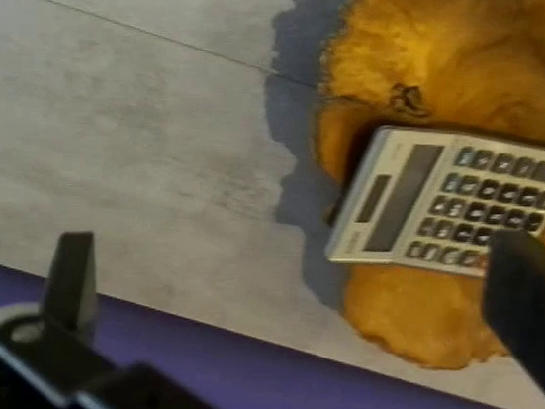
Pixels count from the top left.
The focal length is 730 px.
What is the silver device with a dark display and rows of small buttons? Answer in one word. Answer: Calculator
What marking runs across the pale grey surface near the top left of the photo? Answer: A thin dark line
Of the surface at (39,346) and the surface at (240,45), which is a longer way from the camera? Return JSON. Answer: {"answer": "surface at (240,45)"}
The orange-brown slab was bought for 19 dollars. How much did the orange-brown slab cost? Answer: It cost 19 dollars.
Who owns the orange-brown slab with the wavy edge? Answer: The photo can't show who owns it, so I can't tell.
